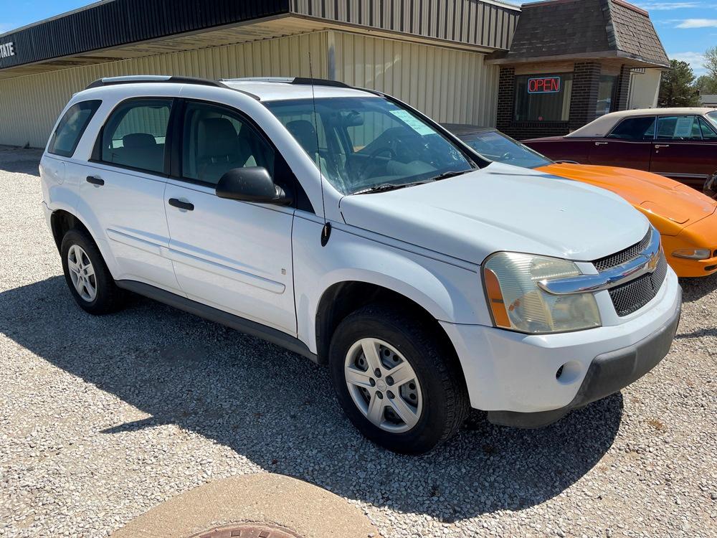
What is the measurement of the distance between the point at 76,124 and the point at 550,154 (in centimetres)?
704

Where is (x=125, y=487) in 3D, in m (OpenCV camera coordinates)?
(-1.12, 1.05, 2.73)

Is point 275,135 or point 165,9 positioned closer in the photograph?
point 275,135

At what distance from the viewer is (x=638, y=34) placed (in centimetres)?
1455

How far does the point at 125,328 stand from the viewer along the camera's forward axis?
180 inches

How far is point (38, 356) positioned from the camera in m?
4.13

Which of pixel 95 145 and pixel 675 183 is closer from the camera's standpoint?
pixel 95 145

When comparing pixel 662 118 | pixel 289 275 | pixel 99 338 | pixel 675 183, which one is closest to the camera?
pixel 289 275

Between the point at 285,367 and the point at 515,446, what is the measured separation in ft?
5.30

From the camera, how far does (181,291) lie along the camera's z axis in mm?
3895

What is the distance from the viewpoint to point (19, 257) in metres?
6.77

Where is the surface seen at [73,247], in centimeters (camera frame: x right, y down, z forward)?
(-235, -18, 470)

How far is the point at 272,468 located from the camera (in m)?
2.86

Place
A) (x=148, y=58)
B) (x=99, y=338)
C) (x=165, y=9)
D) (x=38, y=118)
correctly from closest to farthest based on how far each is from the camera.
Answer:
(x=99, y=338) < (x=165, y=9) < (x=148, y=58) < (x=38, y=118)

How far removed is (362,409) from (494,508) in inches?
31.8

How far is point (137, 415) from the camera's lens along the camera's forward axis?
11.0 feet

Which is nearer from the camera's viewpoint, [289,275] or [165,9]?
[289,275]

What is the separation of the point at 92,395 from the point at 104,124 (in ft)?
6.84

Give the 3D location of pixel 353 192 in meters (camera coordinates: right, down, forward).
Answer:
(-0.03, -0.41, 3.03)

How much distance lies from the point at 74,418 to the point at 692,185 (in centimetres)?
835

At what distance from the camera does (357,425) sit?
9.99 ft

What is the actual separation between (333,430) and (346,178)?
1400 millimetres

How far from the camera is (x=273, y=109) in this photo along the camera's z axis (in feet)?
11.0
